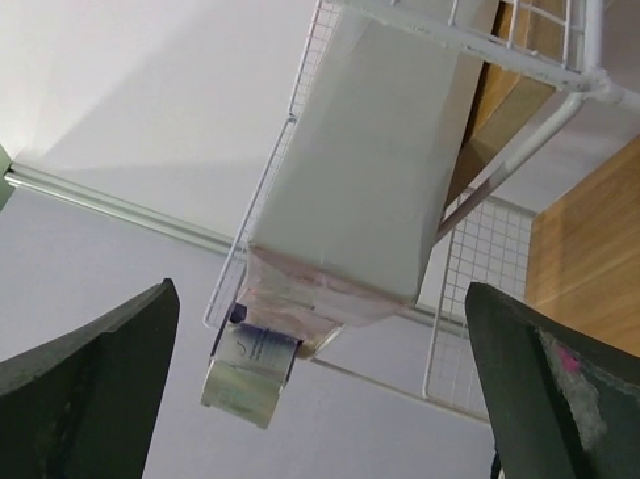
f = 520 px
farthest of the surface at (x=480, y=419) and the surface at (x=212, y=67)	the surface at (x=212, y=67)
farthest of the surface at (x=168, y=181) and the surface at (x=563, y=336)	the surface at (x=168, y=181)
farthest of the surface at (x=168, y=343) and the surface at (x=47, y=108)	the surface at (x=47, y=108)
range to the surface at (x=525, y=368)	4 in
